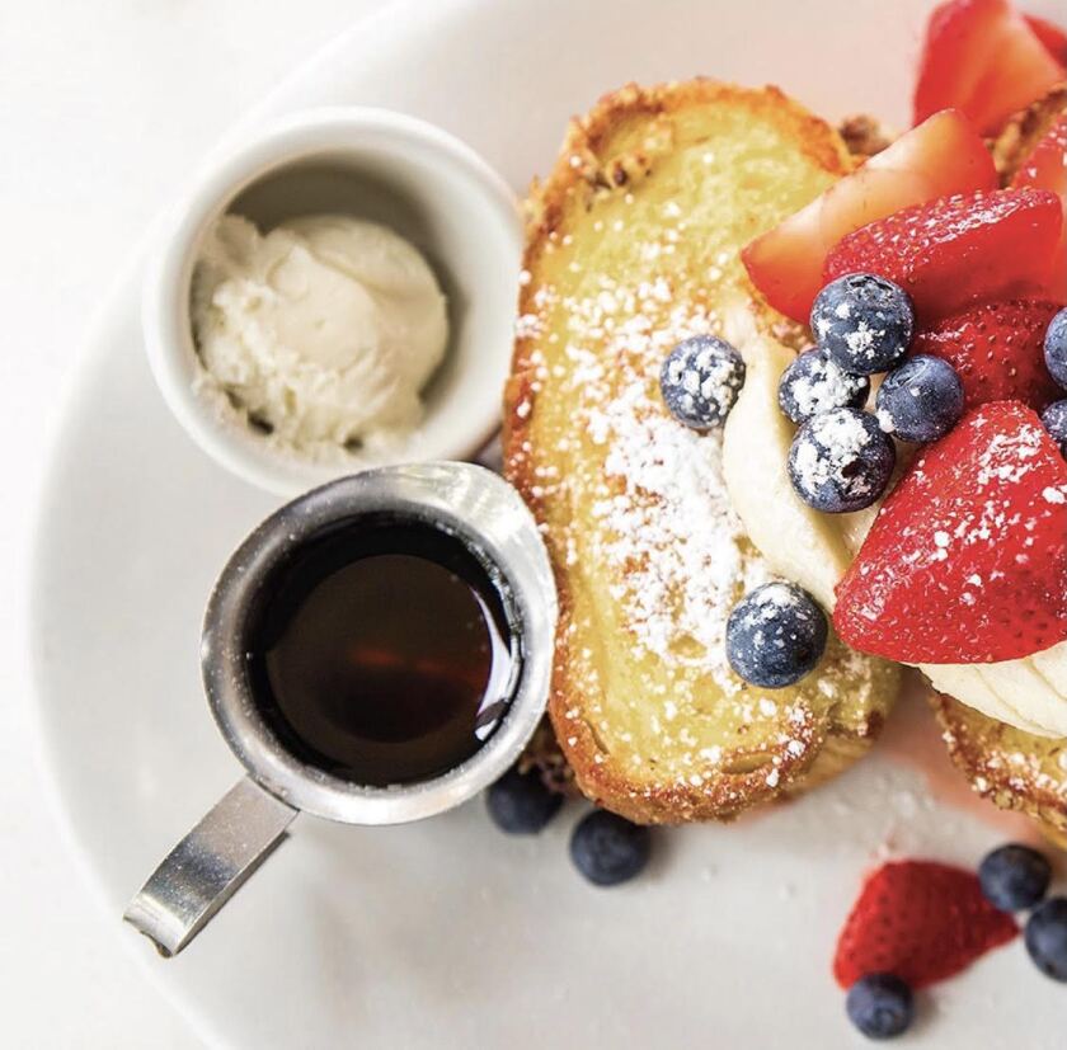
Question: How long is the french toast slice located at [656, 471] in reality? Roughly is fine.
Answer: 4 in

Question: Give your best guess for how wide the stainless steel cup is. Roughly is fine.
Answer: 2 in

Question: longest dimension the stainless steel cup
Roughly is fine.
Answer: 4 in

